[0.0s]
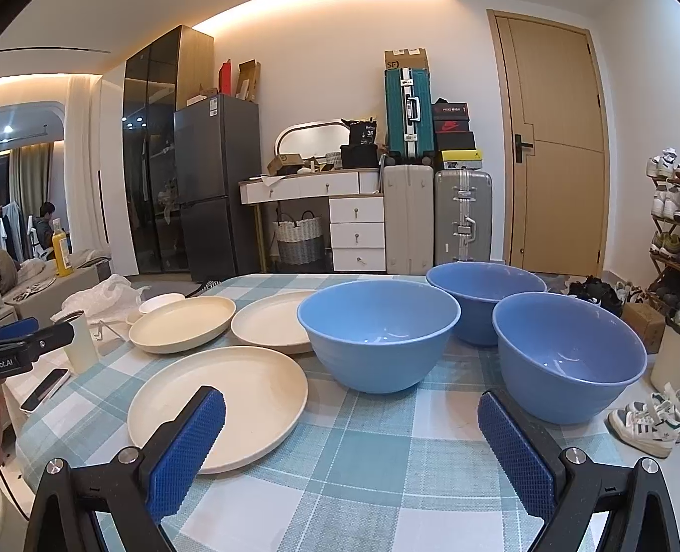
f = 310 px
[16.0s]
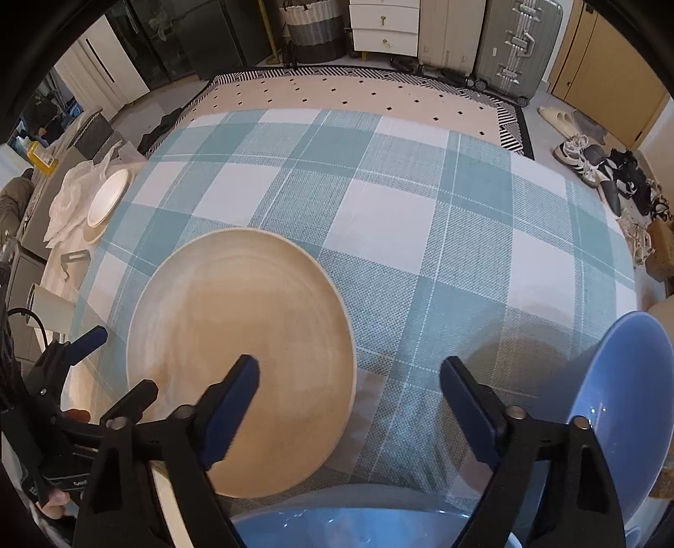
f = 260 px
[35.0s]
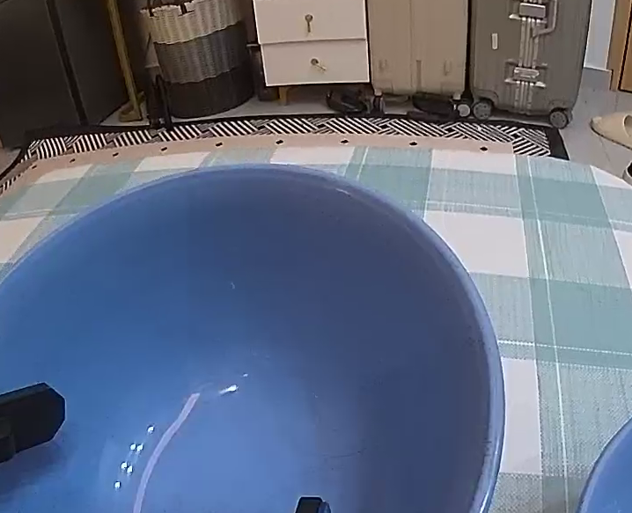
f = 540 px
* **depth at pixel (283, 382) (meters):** 0.21
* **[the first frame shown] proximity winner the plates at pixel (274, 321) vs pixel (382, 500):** pixel (382, 500)
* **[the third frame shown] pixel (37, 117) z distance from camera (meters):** 2.20
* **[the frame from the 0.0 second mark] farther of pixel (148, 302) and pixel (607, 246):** pixel (607, 246)
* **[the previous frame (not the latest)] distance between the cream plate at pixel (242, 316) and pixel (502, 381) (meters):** 0.22
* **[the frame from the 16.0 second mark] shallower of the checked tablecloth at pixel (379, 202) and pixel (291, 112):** checked tablecloth at pixel (379, 202)
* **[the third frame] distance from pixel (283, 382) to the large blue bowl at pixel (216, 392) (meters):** 0.03
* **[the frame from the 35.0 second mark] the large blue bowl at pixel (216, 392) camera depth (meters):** 0.22
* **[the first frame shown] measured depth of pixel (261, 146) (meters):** 2.64
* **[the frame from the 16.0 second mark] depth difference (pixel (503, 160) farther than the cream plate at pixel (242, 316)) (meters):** 0.03
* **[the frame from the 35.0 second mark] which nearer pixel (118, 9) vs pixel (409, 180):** pixel (409, 180)
